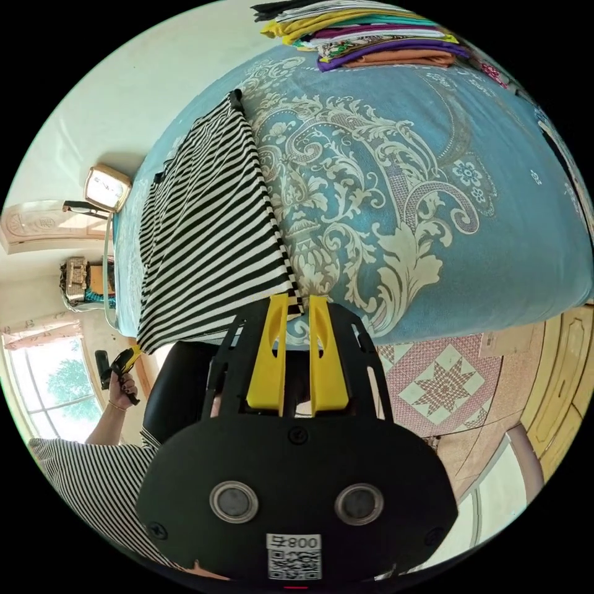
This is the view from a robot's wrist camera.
Input: Checking: how far is pixel x=416, y=206 from my camera right now?
Output: 4.9 inches
Input: What is the depth value of pixel x=328, y=189?
Output: 6.4 inches
Input: Order pixel x=352, y=279 and pixel x=184, y=210 by distance to the camera: which is closest?
Output: Pixel x=352, y=279
Input: How far into the scene is pixel x=424, y=197, counting from the camera?
Output: 4.7 inches
Input: How far is pixel x=421, y=247 from me, looking through this camera?
Output: 5.0 inches
Input: Give the depth of pixel x=431, y=267 relative to the camera.
Output: 4.9 inches
